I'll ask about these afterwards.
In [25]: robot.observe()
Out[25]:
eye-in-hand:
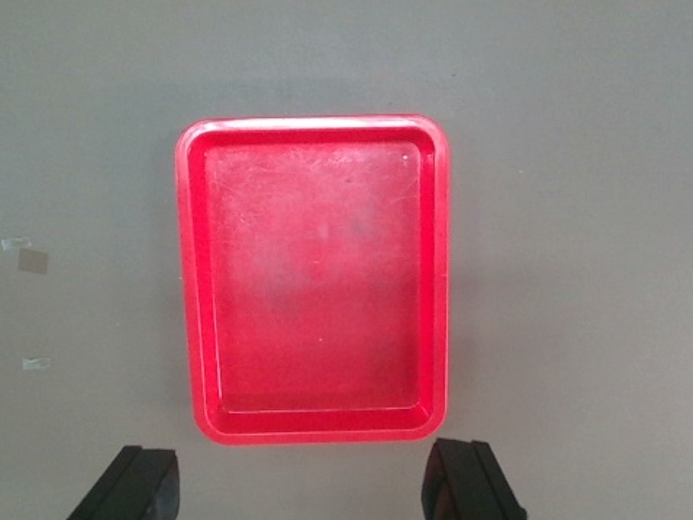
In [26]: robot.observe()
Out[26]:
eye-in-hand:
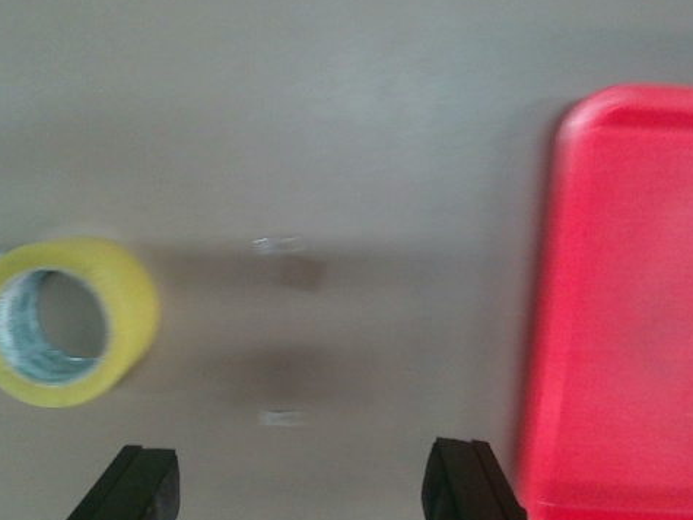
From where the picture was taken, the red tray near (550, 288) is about 38 cm away.
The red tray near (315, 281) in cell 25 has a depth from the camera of 59 cm.
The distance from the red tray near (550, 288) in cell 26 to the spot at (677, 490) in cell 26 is 20 cm.
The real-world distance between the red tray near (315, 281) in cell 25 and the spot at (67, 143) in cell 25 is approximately 29 cm.
